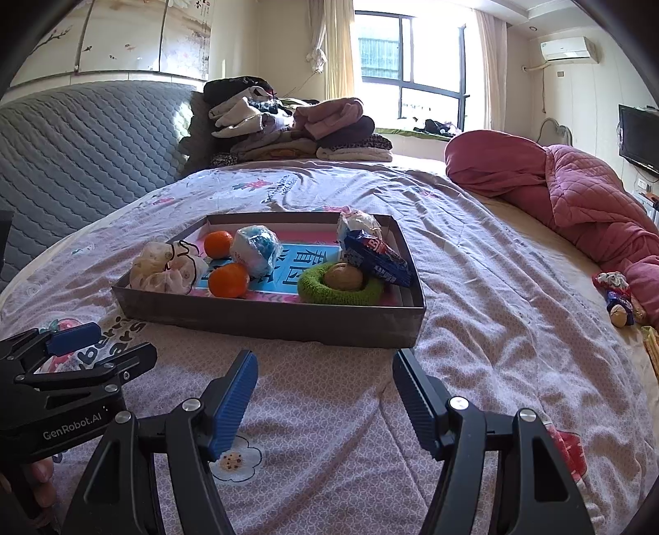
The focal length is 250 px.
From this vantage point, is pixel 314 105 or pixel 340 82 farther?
pixel 340 82

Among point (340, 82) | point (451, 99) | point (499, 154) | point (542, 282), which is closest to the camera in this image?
point (542, 282)

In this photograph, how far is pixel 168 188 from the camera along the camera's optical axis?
0.690 metres

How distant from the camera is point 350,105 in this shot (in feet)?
3.289

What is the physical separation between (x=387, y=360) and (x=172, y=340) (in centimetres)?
17.3

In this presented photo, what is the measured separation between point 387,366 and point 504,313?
136 millimetres

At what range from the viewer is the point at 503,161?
57.9cm

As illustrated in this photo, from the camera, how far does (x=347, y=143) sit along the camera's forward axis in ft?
3.617

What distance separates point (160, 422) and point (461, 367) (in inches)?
7.11

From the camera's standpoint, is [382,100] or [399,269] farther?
[382,100]

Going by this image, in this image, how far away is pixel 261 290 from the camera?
241 mm

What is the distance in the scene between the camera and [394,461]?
0.356 feet

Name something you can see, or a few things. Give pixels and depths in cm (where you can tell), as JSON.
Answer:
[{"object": "pink quilt", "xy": [577, 198]}, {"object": "crumpled plastic bag", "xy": [164, 268], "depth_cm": 22.6}, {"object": "grey headboard", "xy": [82, 156]}, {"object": "blue wrapper", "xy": [376, 257], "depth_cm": 20.8}, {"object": "shallow grey box", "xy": [288, 325], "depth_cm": 18.2}, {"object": "green knitted ring", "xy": [336, 296]}]

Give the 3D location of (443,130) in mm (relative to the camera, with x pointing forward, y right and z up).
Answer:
(2362, 1389, 1883)

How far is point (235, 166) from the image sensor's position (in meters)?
0.925

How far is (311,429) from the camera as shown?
12.7 centimetres

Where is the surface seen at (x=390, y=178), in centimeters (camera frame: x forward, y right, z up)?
(67.6, 18.5, 32.1)

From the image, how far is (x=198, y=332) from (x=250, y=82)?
1549 mm
